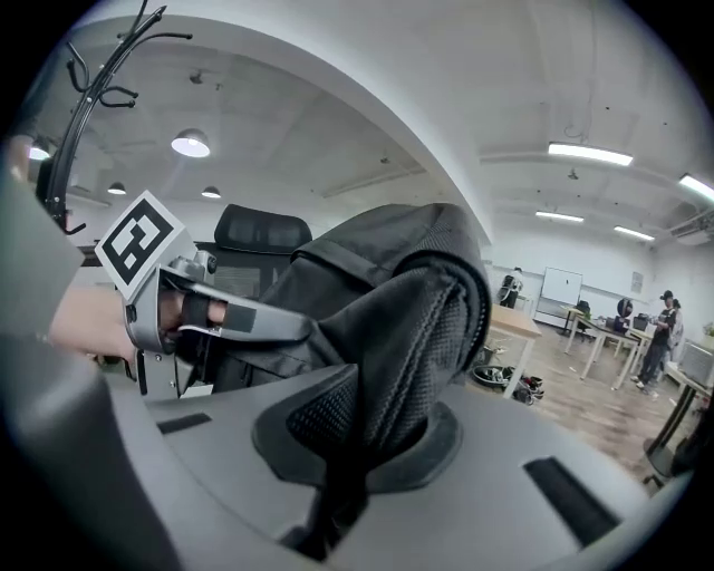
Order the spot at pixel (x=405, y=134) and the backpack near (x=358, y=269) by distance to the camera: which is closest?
backpack near (x=358, y=269)
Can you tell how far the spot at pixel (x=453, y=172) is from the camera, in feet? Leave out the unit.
5.7
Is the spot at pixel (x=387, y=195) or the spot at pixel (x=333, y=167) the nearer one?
spot at pixel (x=333, y=167)
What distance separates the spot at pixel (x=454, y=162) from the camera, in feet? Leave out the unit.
5.7
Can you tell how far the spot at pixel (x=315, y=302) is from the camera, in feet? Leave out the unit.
0.5
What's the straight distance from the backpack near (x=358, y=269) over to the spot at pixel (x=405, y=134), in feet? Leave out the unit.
5.4
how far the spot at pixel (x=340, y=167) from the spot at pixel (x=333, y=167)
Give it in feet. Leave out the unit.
0.7
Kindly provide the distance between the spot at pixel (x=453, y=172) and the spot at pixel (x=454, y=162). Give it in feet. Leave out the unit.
0.6
